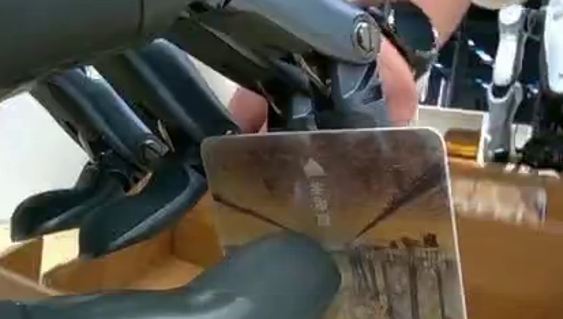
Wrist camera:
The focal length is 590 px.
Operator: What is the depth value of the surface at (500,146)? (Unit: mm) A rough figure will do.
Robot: 2058 mm
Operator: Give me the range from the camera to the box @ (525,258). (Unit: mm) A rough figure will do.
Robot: 212 mm
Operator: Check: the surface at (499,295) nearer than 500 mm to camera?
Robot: Yes
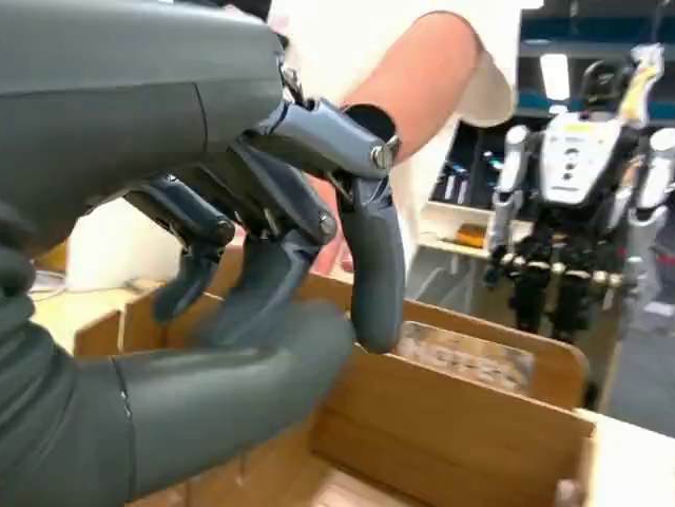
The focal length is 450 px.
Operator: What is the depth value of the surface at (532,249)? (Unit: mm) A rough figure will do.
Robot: 1908 mm
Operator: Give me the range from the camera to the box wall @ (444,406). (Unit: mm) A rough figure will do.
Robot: 193 mm
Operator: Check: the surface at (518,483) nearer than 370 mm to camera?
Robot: Yes
